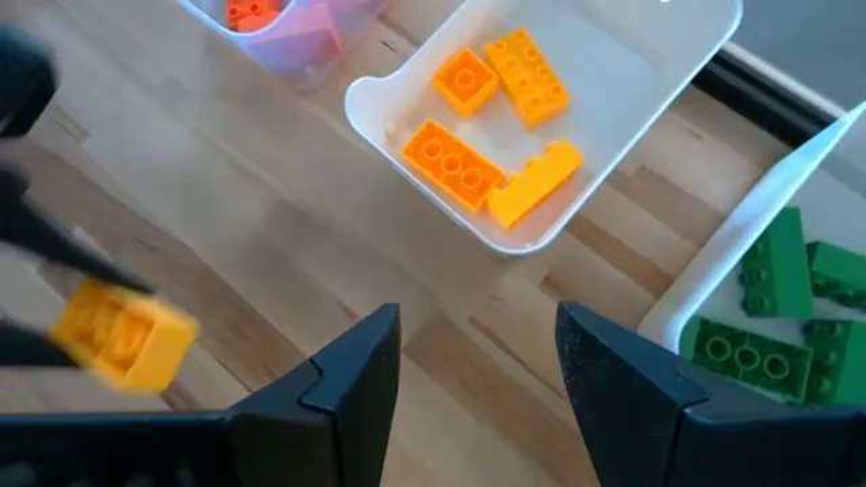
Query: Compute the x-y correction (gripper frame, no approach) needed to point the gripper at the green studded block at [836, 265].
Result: Right by 21.7 cm, down by 4.4 cm.
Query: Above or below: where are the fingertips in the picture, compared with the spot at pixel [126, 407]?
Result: Above.
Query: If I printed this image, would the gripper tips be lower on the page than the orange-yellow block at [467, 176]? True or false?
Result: True.
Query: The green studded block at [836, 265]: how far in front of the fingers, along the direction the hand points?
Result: Approximately 13.5 cm.
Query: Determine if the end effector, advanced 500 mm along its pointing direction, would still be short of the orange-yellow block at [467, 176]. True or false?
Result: False.
